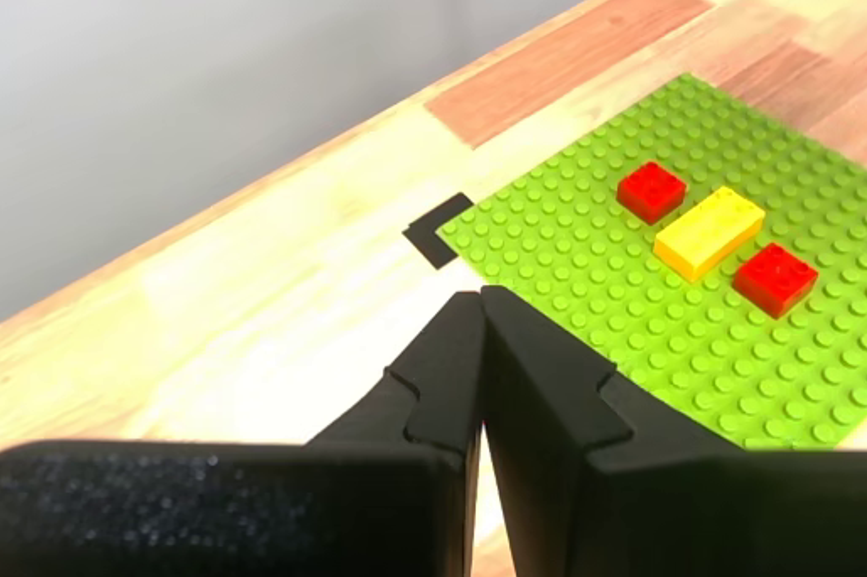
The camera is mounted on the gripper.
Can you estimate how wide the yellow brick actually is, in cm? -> 4 centimetres
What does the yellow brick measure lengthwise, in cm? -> 7 centimetres
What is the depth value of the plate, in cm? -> 37 centimetres
